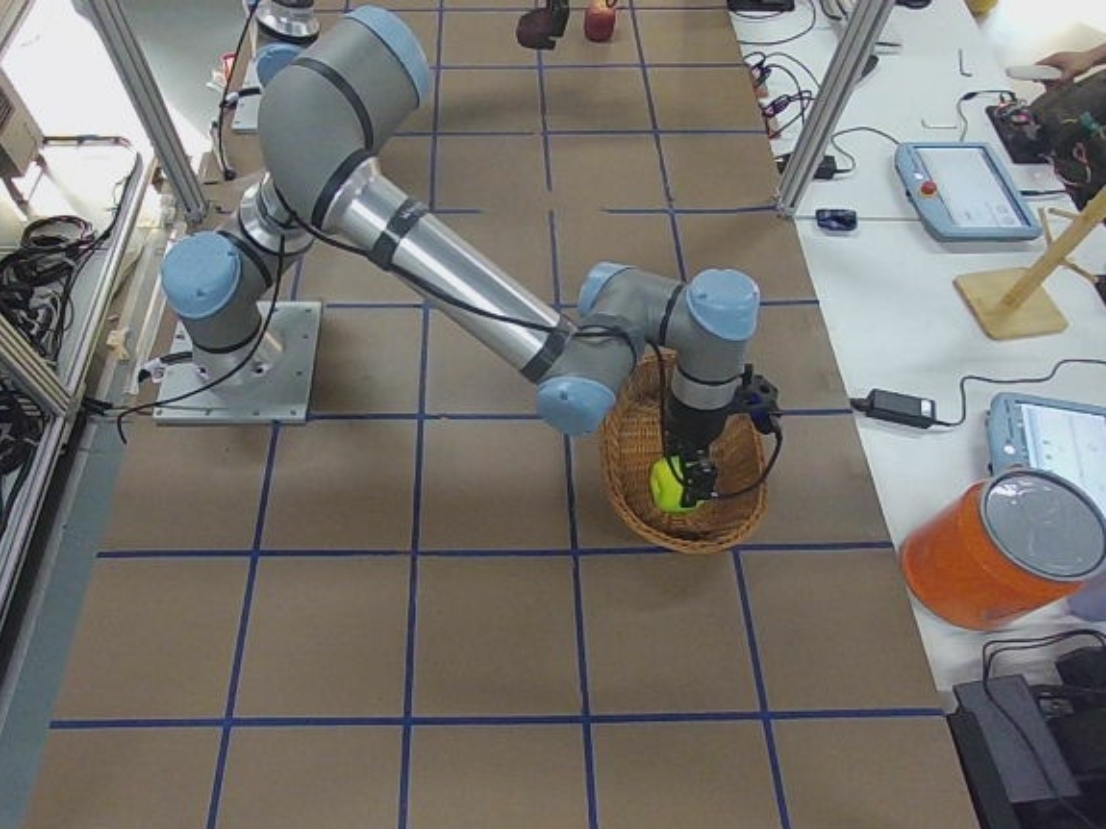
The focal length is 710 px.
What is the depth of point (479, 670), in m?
0.981
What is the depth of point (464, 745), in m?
0.931
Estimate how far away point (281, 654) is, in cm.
99.2
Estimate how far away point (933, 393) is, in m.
1.295
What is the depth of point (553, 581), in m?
1.039
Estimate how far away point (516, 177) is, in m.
1.473
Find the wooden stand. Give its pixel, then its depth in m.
(1012, 302), 1.367 m
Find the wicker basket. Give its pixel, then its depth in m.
(635, 433), 1.144 m
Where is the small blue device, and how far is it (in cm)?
(828, 218), 149.8 cm
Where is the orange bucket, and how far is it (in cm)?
(993, 551), 92.8 cm
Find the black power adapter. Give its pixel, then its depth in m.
(906, 408), 1.250 m
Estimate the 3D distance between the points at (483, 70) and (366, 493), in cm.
111.4
